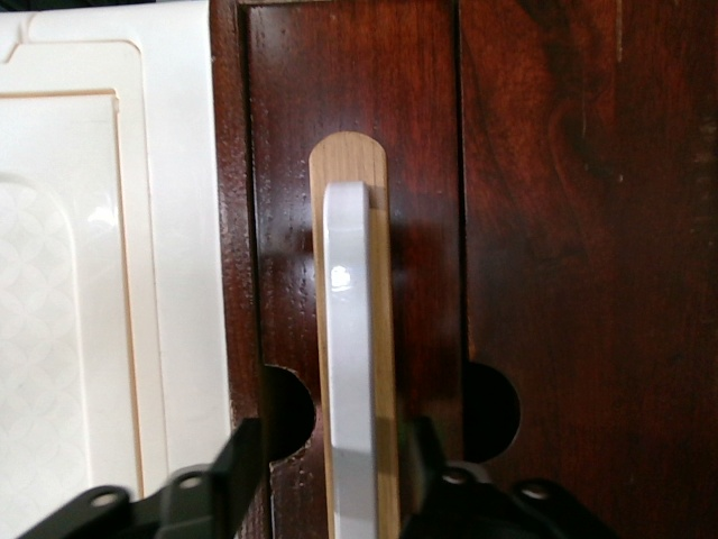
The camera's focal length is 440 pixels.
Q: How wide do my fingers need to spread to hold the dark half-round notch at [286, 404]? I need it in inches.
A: Around 0.8in
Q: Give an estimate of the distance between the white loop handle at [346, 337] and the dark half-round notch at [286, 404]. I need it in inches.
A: Around 2.3in
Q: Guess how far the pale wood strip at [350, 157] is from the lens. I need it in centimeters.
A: Around 16.3cm
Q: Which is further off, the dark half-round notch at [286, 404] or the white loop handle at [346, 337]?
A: The dark half-round notch
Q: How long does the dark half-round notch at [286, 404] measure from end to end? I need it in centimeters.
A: Around 3.6cm
